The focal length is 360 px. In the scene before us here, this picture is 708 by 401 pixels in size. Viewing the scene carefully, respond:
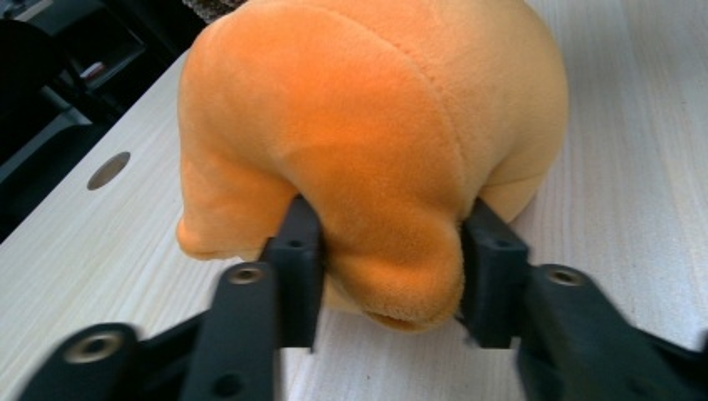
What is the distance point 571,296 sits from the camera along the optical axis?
0.202 ft

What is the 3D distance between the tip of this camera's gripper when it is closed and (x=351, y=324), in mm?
53

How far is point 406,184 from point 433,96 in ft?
0.059

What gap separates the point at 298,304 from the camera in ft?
0.245

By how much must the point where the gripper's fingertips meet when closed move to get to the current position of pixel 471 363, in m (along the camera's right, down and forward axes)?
(0.029, 0.046, 0.005)

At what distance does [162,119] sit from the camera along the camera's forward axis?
37.5 centimetres

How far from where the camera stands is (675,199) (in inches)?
4.86

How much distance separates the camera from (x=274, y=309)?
6.0 cm

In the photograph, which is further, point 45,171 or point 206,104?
point 45,171

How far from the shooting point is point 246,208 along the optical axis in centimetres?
10.0

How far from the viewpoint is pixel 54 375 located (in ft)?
0.158

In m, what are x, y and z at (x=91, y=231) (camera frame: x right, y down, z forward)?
(-0.207, 0.024, 0.284)

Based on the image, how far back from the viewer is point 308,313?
0.075 m

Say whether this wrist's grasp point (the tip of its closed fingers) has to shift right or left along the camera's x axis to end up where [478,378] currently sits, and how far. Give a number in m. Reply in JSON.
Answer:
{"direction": "right", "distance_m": 0.030}

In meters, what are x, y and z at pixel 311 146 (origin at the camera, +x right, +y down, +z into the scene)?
(-0.009, -0.011, 0.075)

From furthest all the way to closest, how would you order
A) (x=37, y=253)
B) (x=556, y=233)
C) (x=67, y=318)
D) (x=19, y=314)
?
(x=37, y=253) > (x=19, y=314) > (x=67, y=318) > (x=556, y=233)

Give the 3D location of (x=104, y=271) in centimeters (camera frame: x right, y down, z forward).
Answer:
(-16.6, 4.7, 24.0)

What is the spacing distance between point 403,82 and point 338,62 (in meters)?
0.014

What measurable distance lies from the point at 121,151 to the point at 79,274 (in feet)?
0.536

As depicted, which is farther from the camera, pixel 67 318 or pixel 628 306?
pixel 67 318

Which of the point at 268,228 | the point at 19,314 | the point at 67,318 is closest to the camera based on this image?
the point at 268,228

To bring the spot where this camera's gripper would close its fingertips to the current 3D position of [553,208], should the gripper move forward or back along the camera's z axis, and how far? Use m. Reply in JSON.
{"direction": "forward", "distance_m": 0.027}

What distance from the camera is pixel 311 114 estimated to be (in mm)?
74

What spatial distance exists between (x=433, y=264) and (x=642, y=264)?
0.085 meters

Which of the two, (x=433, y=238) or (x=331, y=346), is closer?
(x=433, y=238)

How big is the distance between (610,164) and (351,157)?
0.400ft

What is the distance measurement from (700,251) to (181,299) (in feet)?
0.716
